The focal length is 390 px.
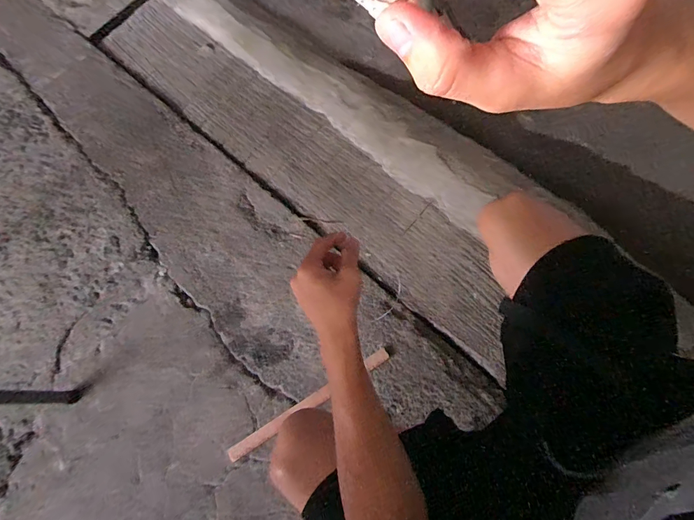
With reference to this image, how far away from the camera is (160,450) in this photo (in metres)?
0.787

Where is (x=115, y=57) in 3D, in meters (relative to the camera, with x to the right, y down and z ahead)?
(-0.708, -0.624, 1.259)

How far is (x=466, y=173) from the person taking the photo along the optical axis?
865 mm

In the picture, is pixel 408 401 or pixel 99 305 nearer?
pixel 408 401

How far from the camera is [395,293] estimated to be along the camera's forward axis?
2.771 ft

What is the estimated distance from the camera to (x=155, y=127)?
1.115m

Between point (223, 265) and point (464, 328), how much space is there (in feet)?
1.867

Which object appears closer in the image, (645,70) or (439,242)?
(645,70)

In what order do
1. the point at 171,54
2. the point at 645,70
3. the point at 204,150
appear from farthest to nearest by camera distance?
the point at 171,54, the point at 204,150, the point at 645,70

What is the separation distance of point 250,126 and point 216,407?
0.718m

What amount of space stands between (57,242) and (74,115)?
0.394 metres

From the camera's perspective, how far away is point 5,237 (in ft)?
3.530

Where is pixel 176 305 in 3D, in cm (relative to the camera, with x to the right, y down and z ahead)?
(-38.5, 10.5, 92.3)

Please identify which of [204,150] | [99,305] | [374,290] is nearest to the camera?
[374,290]

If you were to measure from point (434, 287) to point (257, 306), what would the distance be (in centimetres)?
39.3

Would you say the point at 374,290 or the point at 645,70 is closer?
the point at 645,70

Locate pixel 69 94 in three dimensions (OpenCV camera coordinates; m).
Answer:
(-0.818, -0.494, 1.225)

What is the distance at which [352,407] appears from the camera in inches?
15.38

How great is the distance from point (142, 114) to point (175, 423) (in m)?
0.842

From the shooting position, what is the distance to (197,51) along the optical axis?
1198 millimetres

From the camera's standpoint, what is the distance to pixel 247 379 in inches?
32.50

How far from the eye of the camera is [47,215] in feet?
3.522

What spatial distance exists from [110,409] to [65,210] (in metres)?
0.548
